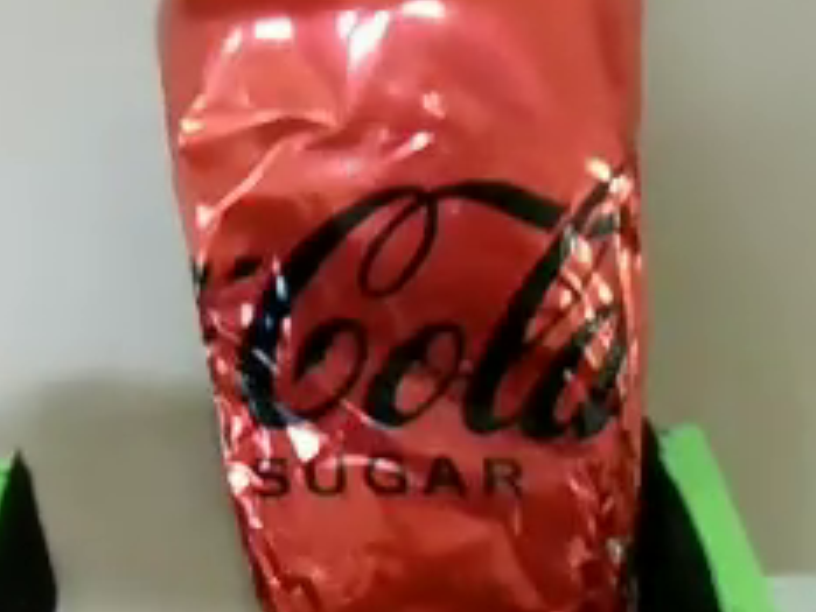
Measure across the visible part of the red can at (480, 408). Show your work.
Physical span ≈ 4.3 cm
Edge pixels: (219, 419), (642, 402)
Span in the image = √((642 − 219)² + (419 − 402)²) = 423 px
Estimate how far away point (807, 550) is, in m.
0.165
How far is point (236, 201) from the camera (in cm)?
11.9
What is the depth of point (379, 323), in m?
0.119
